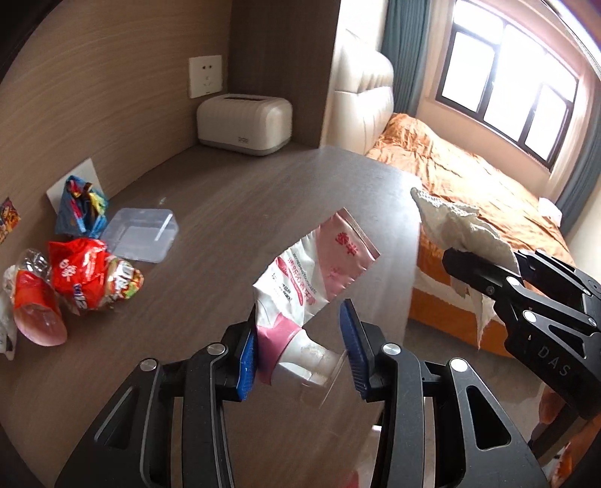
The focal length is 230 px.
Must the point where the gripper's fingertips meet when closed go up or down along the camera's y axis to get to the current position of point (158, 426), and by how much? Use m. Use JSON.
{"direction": "down", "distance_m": 0.019}

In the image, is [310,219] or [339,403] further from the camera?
[310,219]

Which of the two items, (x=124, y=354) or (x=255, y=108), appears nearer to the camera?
(x=124, y=354)

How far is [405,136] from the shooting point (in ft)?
4.245

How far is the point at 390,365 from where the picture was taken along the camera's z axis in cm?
7.0

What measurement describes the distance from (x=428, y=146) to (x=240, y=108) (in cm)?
144.2

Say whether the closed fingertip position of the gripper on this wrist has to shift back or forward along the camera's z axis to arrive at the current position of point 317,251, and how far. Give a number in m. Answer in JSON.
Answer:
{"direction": "forward", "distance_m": 0.029}

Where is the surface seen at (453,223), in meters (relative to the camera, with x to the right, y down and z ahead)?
(0.091, -0.017, 0.115)

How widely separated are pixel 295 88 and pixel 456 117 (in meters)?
2.251

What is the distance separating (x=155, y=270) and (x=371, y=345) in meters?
0.213

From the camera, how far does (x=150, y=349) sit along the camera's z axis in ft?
0.493

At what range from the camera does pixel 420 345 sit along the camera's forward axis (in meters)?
0.967

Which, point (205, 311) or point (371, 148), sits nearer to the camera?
point (205, 311)

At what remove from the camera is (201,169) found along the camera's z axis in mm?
335

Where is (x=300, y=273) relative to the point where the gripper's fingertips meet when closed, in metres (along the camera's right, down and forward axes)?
(0.000, -0.021, 0.017)

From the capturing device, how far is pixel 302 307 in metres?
0.143

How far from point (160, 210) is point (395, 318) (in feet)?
0.867

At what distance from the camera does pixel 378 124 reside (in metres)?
1.023

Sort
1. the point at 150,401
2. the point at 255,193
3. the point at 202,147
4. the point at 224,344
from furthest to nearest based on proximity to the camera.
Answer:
the point at 202,147
the point at 255,193
the point at 224,344
the point at 150,401

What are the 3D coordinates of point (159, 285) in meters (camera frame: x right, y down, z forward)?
(-0.135, 0.032, 0.192)

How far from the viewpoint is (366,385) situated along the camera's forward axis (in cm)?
6.6

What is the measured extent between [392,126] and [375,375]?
5.559 feet

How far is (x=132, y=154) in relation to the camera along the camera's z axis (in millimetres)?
279

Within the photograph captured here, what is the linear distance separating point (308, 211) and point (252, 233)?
0.258 ft

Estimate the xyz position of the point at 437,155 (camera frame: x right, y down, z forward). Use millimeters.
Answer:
(918, -647, 1254)

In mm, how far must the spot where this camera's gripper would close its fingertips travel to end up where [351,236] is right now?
74

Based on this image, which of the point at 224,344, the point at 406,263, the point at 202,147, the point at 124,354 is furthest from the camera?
the point at 202,147
